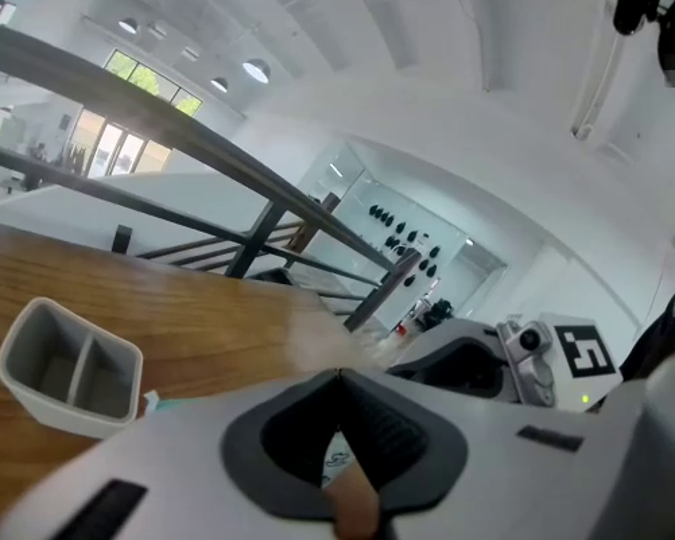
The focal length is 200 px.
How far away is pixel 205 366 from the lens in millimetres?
263

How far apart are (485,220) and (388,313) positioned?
8.142ft

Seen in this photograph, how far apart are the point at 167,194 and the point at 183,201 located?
16.3 cm

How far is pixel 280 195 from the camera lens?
23.61 inches

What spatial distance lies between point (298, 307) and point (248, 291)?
0.17 m

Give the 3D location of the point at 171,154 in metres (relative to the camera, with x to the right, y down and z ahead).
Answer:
(-5.246, -3.683, 4.824)

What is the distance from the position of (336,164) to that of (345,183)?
51.2cm

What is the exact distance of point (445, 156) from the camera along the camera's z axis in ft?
6.34

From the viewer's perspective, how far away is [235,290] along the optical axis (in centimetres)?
47.8

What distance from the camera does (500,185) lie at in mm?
1606

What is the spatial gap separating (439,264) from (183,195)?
3925 millimetres

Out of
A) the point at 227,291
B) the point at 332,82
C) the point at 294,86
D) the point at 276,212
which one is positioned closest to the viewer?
the point at 227,291

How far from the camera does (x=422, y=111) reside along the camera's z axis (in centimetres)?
214.6

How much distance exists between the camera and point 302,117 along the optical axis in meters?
3.37

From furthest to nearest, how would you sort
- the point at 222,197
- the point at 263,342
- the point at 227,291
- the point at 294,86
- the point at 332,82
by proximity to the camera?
the point at 294,86
the point at 332,82
the point at 222,197
the point at 227,291
the point at 263,342

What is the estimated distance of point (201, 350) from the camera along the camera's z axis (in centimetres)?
28.0

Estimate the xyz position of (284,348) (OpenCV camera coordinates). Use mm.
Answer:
(-116, 174, 425)

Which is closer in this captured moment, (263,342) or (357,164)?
(263,342)

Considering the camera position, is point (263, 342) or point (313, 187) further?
point (313, 187)

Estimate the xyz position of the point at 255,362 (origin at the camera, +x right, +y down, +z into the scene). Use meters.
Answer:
(-0.150, 0.171, 0.338)

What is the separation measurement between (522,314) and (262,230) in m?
2.46

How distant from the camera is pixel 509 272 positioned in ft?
8.93

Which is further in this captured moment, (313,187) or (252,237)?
(313,187)
